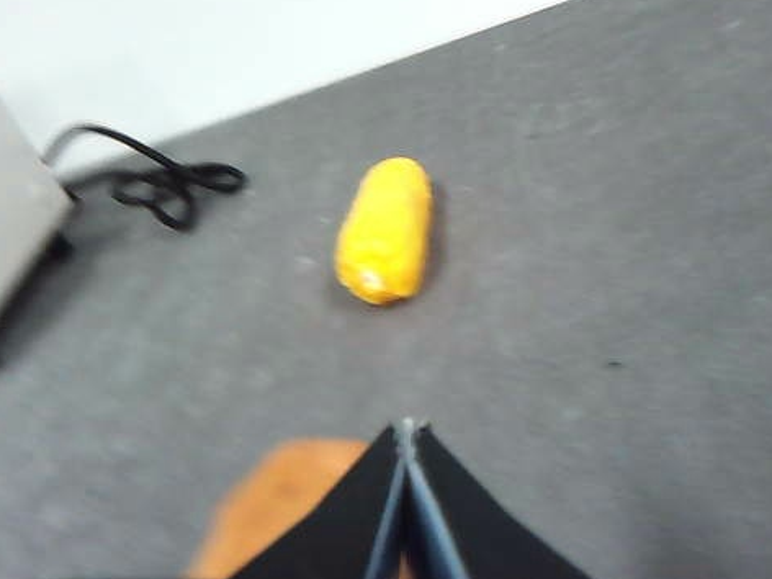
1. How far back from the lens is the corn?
Around 38.3 cm.
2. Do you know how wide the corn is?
Around 4.7 cm.
